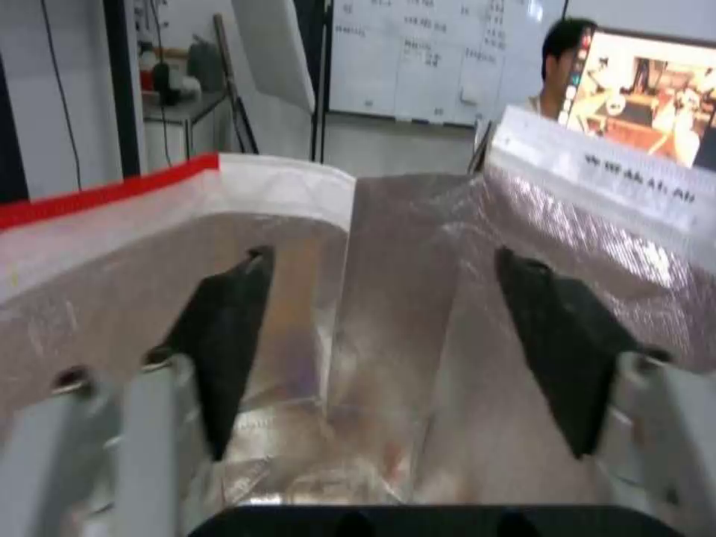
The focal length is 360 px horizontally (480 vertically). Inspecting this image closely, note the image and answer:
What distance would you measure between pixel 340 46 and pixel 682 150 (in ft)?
6.351

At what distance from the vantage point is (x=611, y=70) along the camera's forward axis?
94.4cm

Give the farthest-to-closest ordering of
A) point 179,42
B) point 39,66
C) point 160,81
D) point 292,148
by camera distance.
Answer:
point 292,148, point 179,42, point 160,81, point 39,66

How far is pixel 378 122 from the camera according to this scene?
268.4 centimetres

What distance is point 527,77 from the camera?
101.13 inches

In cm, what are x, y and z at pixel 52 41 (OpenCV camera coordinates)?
(-73.2, -40.6, 86.5)

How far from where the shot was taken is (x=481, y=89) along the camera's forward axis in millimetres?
2550

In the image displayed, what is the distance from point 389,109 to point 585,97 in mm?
1628

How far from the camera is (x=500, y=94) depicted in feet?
8.467

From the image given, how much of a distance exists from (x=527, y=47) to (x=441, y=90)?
623mm

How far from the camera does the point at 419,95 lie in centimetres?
248.9

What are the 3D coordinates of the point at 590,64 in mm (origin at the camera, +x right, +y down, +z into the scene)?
(620, -411, 973)

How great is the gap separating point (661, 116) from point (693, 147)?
0.287 feet

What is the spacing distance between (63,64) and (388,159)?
213.3 centimetres

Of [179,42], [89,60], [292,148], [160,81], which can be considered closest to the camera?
[89,60]

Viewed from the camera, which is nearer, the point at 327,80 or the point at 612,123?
the point at 612,123

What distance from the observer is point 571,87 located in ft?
3.314

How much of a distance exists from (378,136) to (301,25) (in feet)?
4.241

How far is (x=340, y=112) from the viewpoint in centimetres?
245.4

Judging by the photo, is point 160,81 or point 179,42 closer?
point 160,81

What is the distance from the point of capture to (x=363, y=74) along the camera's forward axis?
2.413 m

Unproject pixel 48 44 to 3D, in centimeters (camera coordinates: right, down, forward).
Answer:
(-73.0, -39.6, 85.3)

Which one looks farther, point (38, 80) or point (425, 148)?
point (425, 148)
